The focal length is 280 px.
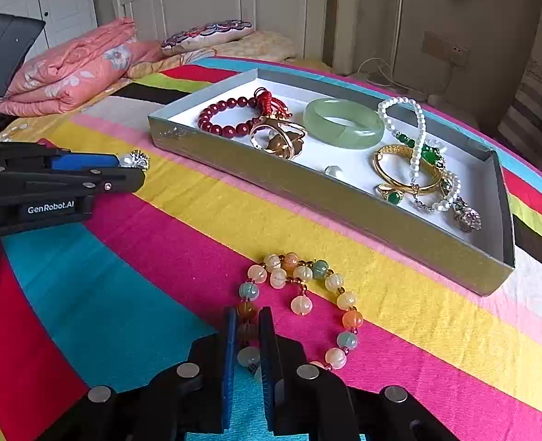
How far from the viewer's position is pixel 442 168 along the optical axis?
20.5cm

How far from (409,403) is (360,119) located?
26.7 centimetres

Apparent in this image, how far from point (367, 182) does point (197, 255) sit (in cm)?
13.4

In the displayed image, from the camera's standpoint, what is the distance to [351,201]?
158 mm

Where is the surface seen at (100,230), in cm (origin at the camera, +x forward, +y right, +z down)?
(16.8, -11.5, 0.5)

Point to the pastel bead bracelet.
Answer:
(298, 301)

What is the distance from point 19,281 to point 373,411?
214mm

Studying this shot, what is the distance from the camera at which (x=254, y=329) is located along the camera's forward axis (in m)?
0.124

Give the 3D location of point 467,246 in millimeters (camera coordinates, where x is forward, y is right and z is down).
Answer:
(127, 107, 11)

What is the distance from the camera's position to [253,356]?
0.372ft

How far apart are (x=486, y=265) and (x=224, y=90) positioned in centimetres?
28.7

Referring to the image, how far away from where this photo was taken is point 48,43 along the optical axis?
1.286 meters

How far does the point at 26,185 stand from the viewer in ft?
0.309

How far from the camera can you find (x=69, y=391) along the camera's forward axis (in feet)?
0.306

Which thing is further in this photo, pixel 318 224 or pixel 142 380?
pixel 318 224

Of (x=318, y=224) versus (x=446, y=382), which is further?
(x=318, y=224)

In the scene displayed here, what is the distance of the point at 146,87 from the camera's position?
37.7 centimetres
